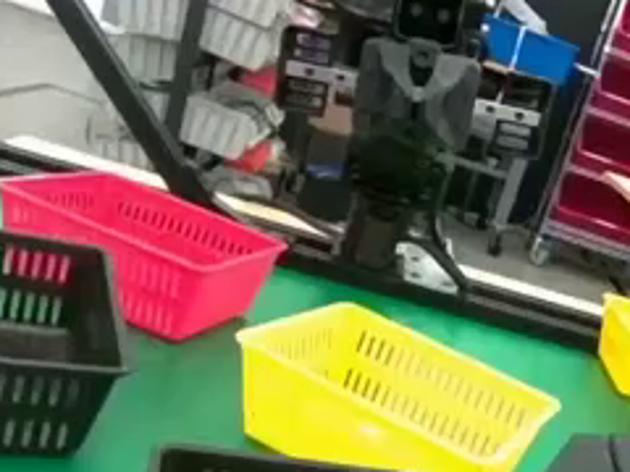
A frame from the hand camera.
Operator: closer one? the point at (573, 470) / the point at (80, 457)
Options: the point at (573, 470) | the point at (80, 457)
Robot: the point at (573, 470)
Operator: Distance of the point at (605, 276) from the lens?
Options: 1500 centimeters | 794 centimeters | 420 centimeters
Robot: 420 centimeters
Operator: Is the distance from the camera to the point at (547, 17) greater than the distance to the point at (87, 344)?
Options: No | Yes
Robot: Yes
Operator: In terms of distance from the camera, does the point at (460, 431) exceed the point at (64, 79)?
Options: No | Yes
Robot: No
